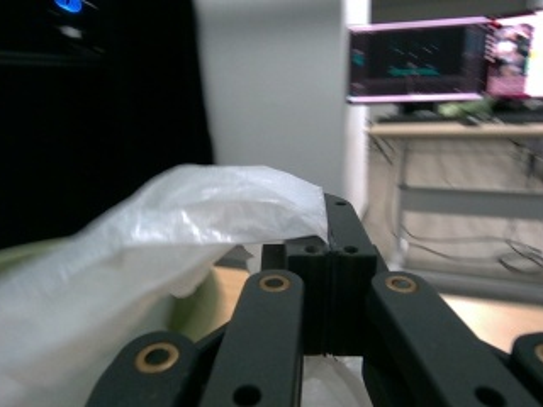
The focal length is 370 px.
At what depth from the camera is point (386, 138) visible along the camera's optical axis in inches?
57.94

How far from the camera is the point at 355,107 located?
6.416 ft

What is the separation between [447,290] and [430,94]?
2.959ft

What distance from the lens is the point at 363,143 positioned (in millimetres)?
2278

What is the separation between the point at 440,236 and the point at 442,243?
89 millimetres

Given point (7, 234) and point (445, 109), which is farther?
point (445, 109)

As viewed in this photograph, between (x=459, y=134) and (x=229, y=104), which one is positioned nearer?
(x=459, y=134)

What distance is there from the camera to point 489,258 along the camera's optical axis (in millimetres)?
1864

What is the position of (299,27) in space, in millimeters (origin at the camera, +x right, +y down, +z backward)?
(130, -808, -1687)

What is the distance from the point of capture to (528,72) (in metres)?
1.50

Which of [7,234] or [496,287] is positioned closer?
[7,234]

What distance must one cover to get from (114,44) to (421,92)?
1331 mm

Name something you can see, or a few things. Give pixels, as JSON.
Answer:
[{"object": "thin film", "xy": [179, 229]}]

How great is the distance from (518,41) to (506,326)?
1521 millimetres

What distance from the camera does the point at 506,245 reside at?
199.2 centimetres

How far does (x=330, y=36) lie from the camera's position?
1.67 metres

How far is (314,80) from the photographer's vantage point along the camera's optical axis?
68.80 inches

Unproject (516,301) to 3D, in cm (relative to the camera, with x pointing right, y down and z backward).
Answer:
(103.7, 41.2, -151.8)
